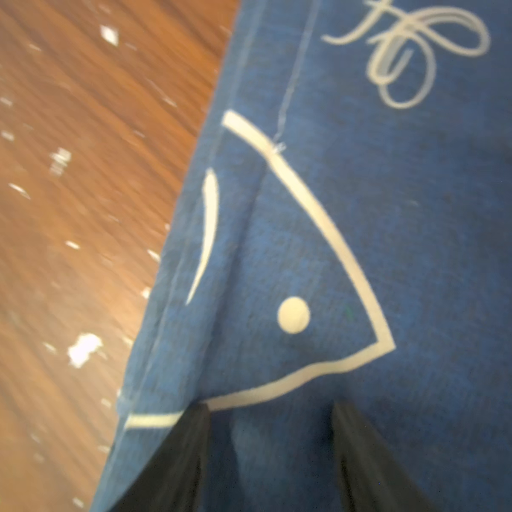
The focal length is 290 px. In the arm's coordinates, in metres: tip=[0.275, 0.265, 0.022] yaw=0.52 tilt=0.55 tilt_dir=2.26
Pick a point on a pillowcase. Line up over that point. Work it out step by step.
Pillowcase: pixel (456, 266)
Where the gripper would land: (266, 422)
Error right in the image ≈ 0.061 m
Error up in the image ≈ 0.048 m
Image right, in the arm's axes = (cos(yaw), sin(yaw)) = (cos(0.52), sin(0.52)) = (0.868, 0.497)
Image up, in the arm's axes = (-sin(yaw), cos(yaw)) = (-0.497, 0.868)
Move = error right * image right + error up * image up = 0.061 * (0.868, 0.497) + 0.048 * (-0.497, 0.868) = (0.029, 0.072) m
Target = tip + move = (0.275, 0.265) + (0.029, 0.072) = (0.304, 0.337) m
Distance to move = sqrt(0.029^2 + 0.072^2) = 0.078 m
Lined up before moving (within 0.02 m)? 0.078 >= 0.02, so no
